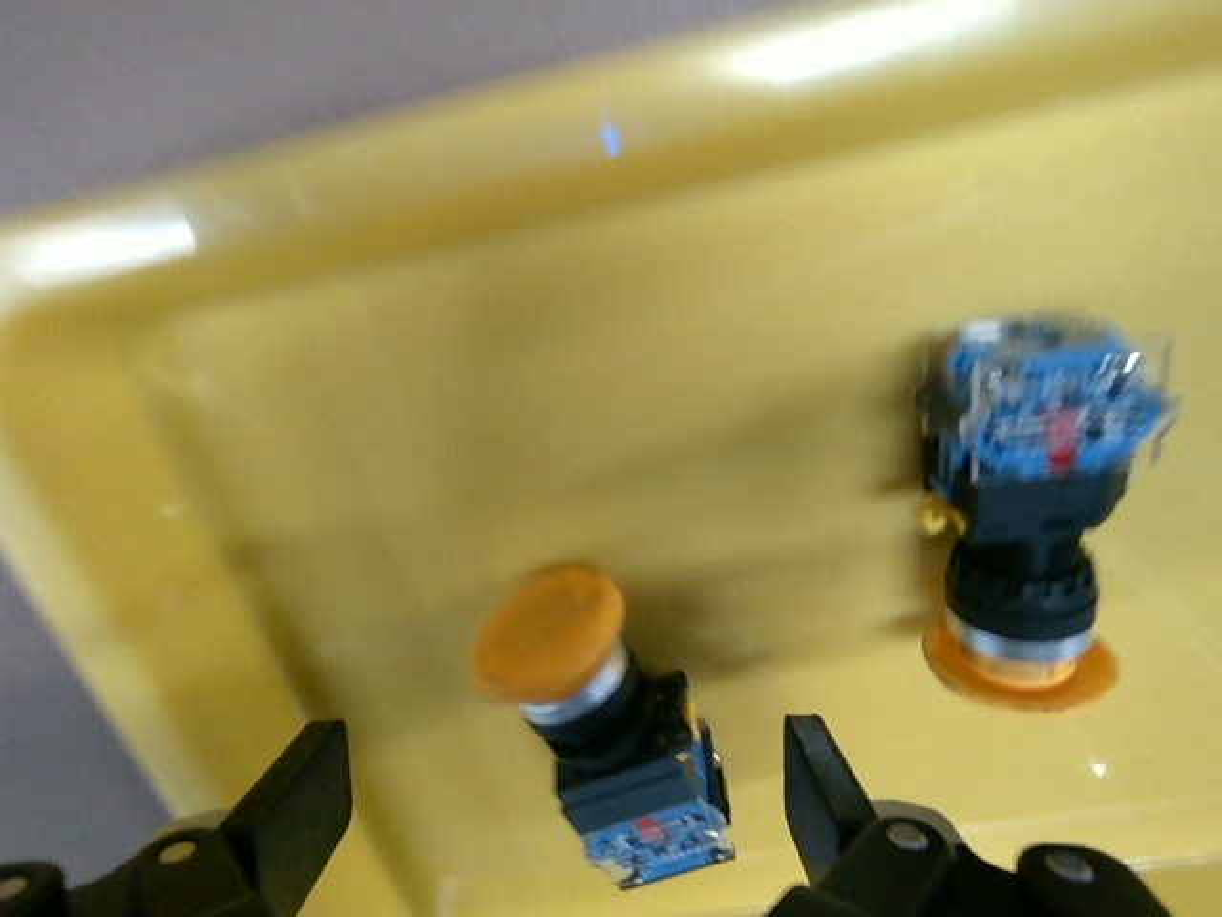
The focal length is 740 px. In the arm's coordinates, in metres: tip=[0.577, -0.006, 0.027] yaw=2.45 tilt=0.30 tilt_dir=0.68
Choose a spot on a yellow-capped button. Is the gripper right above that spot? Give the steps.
Yellow-capped button: at (608, 734)
Spot straight below the gripper: (566, 728)
Gap right in the picture: about 0.008 m
Gap up in the picture: about -0.004 m
Picture right, in the arm's axes = (cos(yaw), sin(yaw)) = (cos(2.45), sin(2.45)) = (-0.770, 0.638)
Picture up, in the arm's axes = (-sin(yaw), cos(yaw)) = (-0.638, -0.770)
Move = gap right * picture right + gap up * picture up = 0.008 * (-0.770, 0.638) + (-0.004) * (-0.638, -0.770) = (-0.004, 0.008) m
New position = tip + move = (0.577, -0.006) + (-0.004, 0.008) = (0.573, 0.002) m
Length of the move = sqrt((-0.004)^2 + 0.008^2) = 0.009 m
Lined up (within 0.02 m)? 0.009 < 0.02, so yes
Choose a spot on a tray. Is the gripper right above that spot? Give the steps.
Tray: at (384, 213)
Spot straight below the gripper: (566, 728)
Gap right in the picture: about -0.029 m
Gap up in the picture: about 0.109 m
Picture right, in the arm's axes = (cos(yaw), sin(yaw)) = (cos(2.45), sin(2.45)) = (-0.770, 0.638)
Picture up, in the arm's axes = (-sin(yaw), cos(yaw)) = (-0.638, -0.770)
Move = gap right * picture right + gap up * picture up = -0.029 * (-0.770, 0.638) + 0.109 * (-0.638, -0.770) = (-0.047, -0.102) m
New position = tip + move = (0.577, -0.006) + (-0.047, -0.102) = (0.530, -0.108) m
Length of the move = sqrt((-0.047)^2 + (-0.102)^2) = 0.112 m
Lined up (within 0.02 m)? 0.112 >= 0.02, so no
